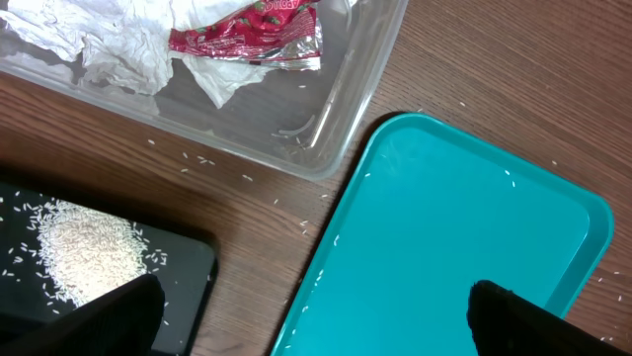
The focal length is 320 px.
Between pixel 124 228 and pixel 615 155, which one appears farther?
pixel 615 155

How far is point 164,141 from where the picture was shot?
1.031 feet

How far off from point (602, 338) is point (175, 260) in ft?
1.732

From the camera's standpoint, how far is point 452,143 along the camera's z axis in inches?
13.15

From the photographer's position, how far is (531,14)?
1.050 ft

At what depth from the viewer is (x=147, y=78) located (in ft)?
0.938

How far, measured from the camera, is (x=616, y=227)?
375 millimetres

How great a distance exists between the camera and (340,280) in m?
0.355

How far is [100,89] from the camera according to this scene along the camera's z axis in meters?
0.267

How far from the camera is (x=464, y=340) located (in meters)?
0.384

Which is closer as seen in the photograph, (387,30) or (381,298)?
(387,30)

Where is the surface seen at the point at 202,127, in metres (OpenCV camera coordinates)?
(-0.111, -0.050, 0.312)

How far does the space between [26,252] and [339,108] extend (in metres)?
0.346

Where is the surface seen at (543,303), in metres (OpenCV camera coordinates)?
(0.273, 0.150, 0.383)

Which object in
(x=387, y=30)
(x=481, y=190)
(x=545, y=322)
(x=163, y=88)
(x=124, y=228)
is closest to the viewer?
(x=545, y=322)

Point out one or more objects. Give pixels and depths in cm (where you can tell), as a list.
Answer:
- napkin [109, 40]: 27.2 cm
- clear tub [345, 118]

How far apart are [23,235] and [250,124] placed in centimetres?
25.2

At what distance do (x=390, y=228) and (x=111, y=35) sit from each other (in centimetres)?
31.9
